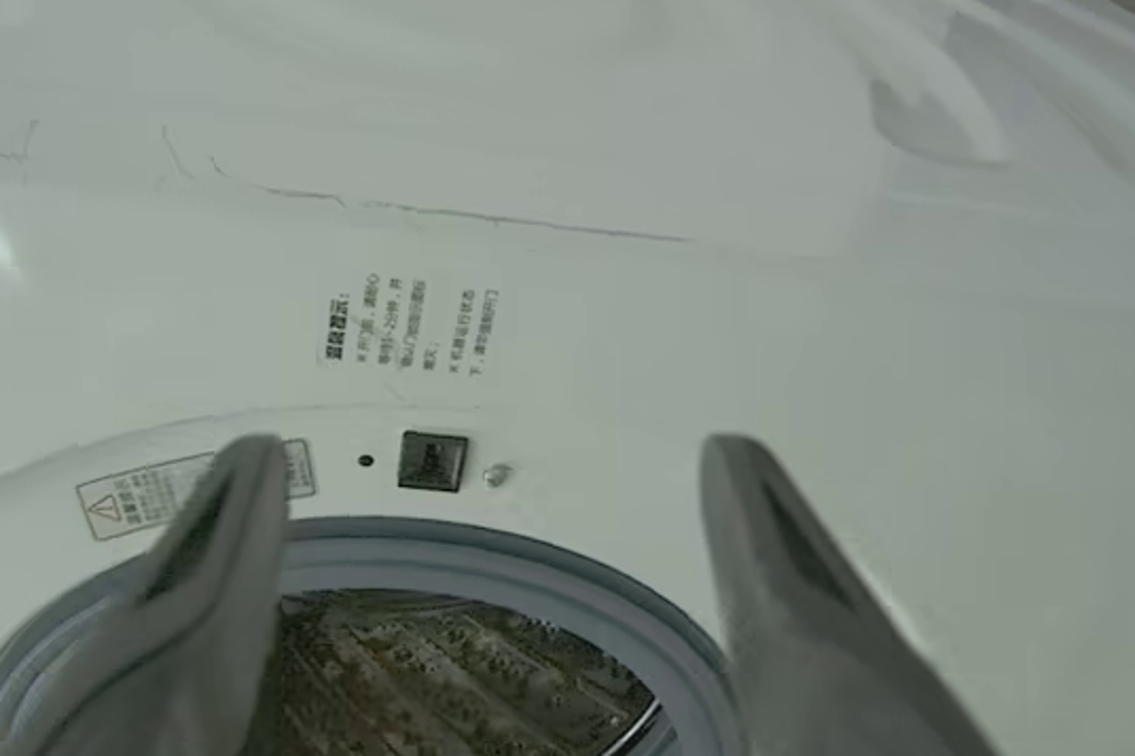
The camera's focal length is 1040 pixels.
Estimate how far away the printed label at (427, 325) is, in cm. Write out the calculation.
Physical size ≈ 4.8 cm
Endpoints: (327, 317), (496, 331)
Apparent size = √((496 − 327)² + (331 − 317)²) = 170 px
Distance from the camera = focal length × physical size ÷ apparent size = 1040 × 4.8 ÷ 170 = 29.4 cm
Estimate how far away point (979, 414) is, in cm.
33.1
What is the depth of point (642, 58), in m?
0.433
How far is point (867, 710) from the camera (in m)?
0.077
